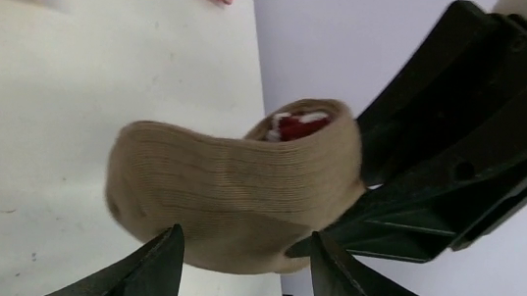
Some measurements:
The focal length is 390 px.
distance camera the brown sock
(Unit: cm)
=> 13.4 cm
